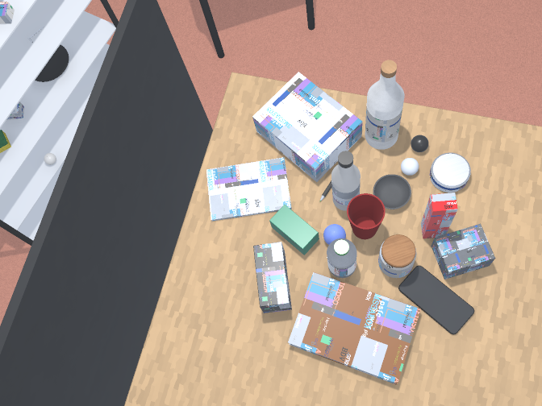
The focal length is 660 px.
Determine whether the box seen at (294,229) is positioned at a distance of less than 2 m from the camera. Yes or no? yes
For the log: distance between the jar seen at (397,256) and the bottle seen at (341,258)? 0.11 m
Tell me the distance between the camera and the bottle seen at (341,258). 1.35 m
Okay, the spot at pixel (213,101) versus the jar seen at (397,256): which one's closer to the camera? the jar seen at (397,256)
